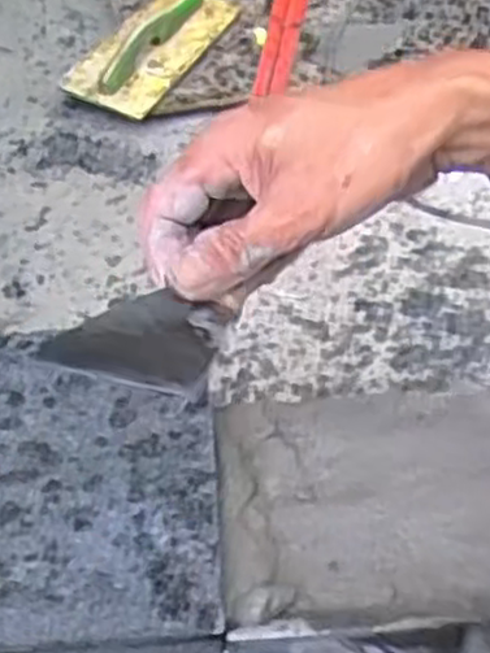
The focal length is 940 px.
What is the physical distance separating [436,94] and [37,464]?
0.262 meters

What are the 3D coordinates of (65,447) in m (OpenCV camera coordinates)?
(-0.091, 0.061, 0.478)

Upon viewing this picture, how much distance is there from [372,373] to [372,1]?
86.3 centimetres

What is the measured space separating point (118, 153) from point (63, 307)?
318 mm

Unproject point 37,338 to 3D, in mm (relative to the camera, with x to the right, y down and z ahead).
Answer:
(-116, 6, 519)

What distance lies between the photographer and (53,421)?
19.12 inches

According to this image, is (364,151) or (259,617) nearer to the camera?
(364,151)

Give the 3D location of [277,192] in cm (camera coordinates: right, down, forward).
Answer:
(1.3, -5.5, 37.9)

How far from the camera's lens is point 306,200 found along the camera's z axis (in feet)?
1.218

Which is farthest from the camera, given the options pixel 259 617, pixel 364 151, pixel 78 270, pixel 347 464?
pixel 78 270

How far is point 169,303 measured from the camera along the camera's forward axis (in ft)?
1.249

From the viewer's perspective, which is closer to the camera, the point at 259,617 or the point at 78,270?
the point at 259,617

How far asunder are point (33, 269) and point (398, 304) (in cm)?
52.1

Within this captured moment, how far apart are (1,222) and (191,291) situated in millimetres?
1094

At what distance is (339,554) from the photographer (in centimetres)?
47.2

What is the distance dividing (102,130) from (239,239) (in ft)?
3.924

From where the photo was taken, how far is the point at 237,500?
473 millimetres

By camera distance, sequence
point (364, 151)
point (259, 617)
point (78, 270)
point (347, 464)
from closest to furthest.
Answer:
point (364, 151) → point (259, 617) → point (347, 464) → point (78, 270)

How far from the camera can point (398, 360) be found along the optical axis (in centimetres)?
124.1

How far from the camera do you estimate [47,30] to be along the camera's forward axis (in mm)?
1744

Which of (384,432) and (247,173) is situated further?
(384,432)

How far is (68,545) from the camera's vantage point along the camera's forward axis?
0.445 m

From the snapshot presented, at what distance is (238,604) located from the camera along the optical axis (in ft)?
1.453
